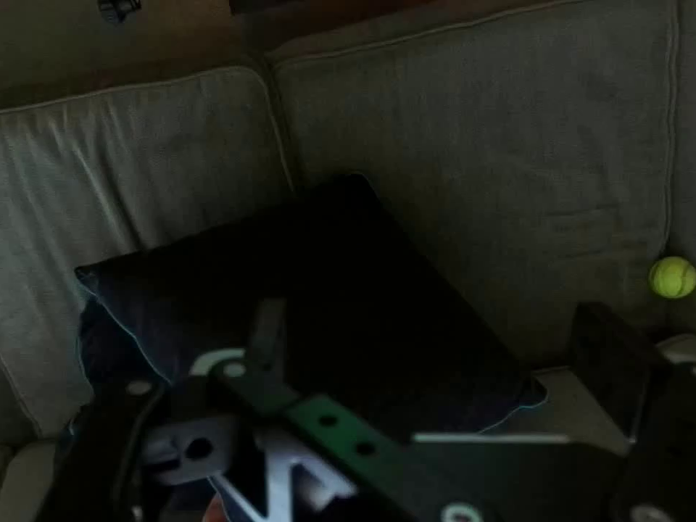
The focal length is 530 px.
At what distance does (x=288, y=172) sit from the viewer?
80.3 cm

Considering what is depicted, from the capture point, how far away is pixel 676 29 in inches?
28.03

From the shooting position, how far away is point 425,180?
807 millimetres

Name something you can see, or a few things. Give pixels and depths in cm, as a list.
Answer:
- dark navy cushion [322,291]: 63.2 cm
- tennis ball [673,277]: 80.5 cm

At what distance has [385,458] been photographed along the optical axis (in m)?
0.08

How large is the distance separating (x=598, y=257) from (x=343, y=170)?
41.9 centimetres

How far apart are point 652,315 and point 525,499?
2.982ft

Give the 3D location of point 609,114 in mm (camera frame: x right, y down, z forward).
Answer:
(364, -204, 760)

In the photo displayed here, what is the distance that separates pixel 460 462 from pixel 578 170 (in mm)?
784

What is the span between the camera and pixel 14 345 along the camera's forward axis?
89.4cm

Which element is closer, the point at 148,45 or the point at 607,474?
the point at 607,474

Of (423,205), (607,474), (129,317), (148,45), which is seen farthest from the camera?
(148,45)

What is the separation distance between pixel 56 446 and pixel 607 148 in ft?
3.44

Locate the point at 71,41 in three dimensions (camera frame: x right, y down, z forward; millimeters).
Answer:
(-545, -433, 1028)

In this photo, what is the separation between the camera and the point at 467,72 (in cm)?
74.6

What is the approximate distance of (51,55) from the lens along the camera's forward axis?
1038 mm

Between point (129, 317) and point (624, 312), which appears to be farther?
point (624, 312)

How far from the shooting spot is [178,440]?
10.9 cm
